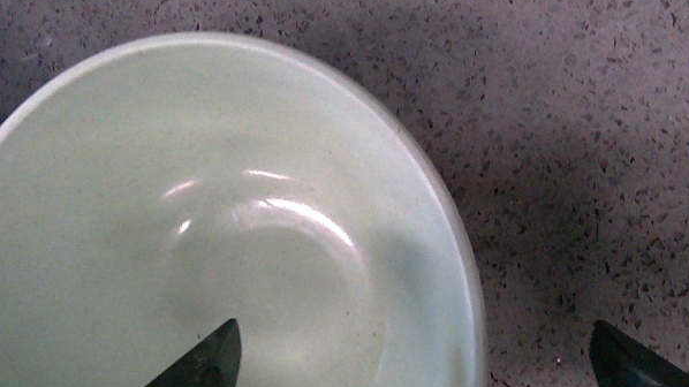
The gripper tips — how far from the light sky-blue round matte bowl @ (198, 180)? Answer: I'd put it at 3.3 in.
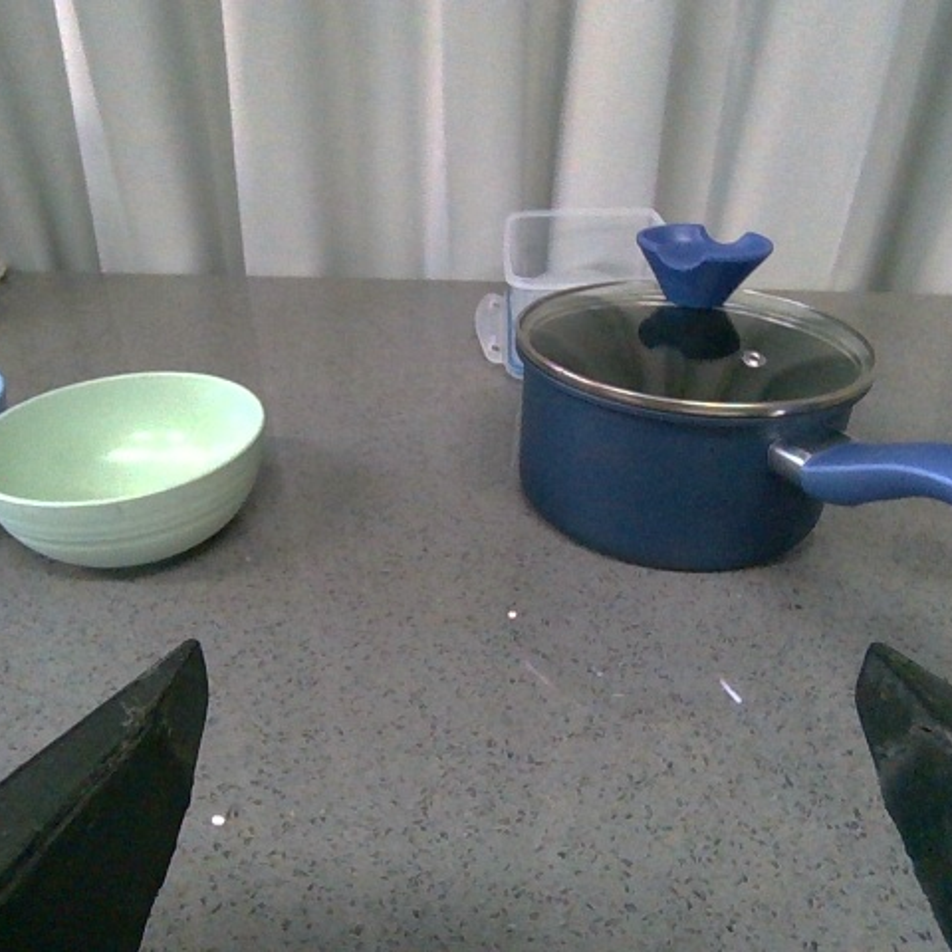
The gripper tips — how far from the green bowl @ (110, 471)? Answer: I'd put it at 15.1 in.
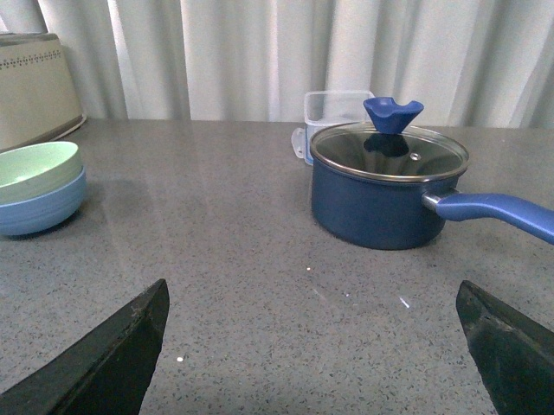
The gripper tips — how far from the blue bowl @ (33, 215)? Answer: I'd put it at 14.8 in.
